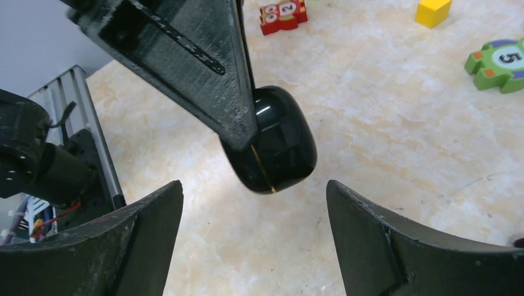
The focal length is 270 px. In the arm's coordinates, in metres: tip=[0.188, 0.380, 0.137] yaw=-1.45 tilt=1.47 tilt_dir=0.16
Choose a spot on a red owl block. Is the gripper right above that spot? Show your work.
Red owl block: at (282, 15)
Where the gripper would land: (255, 186)
Error right in the image ~ 0.010 m
Error up in the image ~ 0.318 m
Image right, in the arm's axes = (cos(yaw), sin(yaw)) = (cos(-1.45), sin(-1.45)) = (0.121, -0.993)
Image up, in the arm's axes = (-sin(yaw), cos(yaw)) = (0.993, 0.121)
Move = error right * image right + error up * image up = 0.010 * (0.121, -0.993) + 0.318 * (0.993, 0.121) = (0.317, 0.029) m
New position = tip + move = (0.188, 0.380) + (0.317, 0.029) = (0.505, 0.409) m
Distance to move = sqrt(0.317**2 + 0.029**2) = 0.318 m
Lined up (within 0.02 m)? 0.318 >= 0.02, so no
